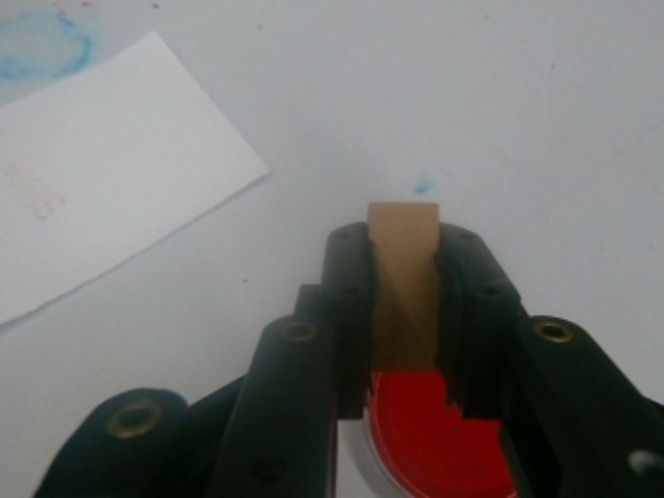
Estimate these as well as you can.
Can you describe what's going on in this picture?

A black two-fingered gripper is holding a tan wooden block over a pale surface, with a round red object just below it. A white sheet of paper with a faint mark lies to the left, and there are blue stains on the surface.

Tell me the distance from the viewpoint to the small tan wooden block @ x=403, y=272. (Unit: metres) Round it. Just the number.

0.10

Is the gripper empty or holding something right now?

Holding something

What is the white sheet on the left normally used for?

Paper like that is normally used for writing, drawing or printing on.

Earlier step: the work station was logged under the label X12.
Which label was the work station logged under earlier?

The work station was logged under the label X12.

